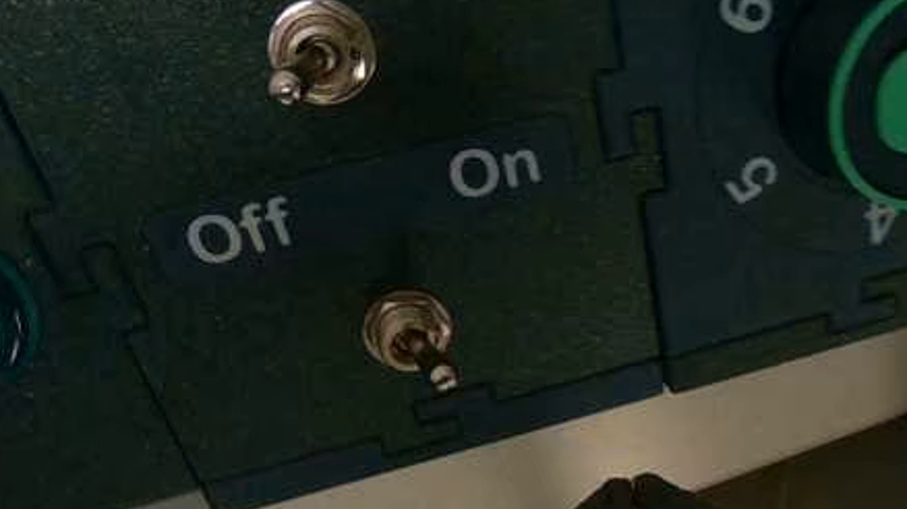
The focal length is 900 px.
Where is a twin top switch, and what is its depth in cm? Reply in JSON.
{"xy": [317, 52], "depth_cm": 14.7}
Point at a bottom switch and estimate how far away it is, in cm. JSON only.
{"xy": [413, 340], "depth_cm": 17.1}
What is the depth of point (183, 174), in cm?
15.2
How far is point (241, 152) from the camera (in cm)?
15.2
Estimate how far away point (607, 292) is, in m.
0.182
